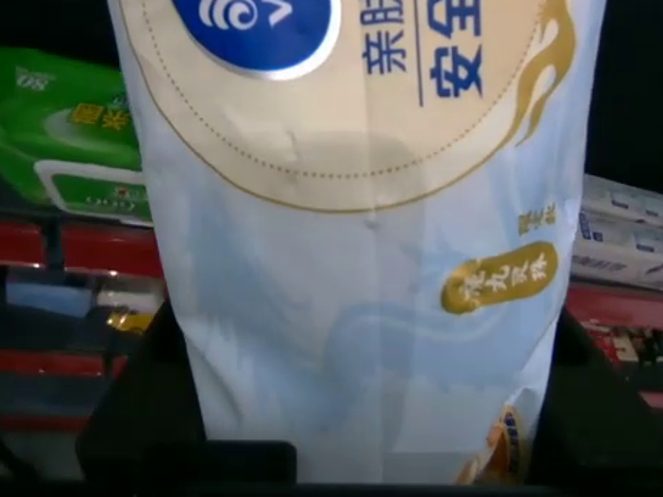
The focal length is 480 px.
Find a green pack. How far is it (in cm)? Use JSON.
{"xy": [38, 101], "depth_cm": 28.9}
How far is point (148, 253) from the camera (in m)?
0.379
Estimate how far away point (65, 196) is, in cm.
32.1
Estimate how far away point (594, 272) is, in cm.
45.0
